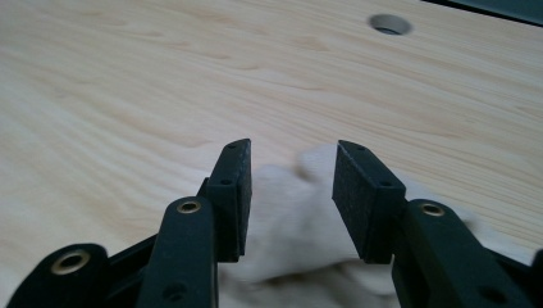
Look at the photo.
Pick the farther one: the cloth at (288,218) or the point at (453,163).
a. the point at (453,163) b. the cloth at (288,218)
a.
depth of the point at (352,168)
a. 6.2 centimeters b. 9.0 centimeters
b.
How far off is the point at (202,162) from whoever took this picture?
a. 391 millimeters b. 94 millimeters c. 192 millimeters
c.
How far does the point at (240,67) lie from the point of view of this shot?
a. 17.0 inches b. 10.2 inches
b.
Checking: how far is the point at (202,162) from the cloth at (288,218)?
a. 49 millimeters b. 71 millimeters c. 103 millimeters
b.
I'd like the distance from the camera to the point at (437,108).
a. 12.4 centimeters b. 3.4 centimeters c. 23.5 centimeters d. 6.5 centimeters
c.
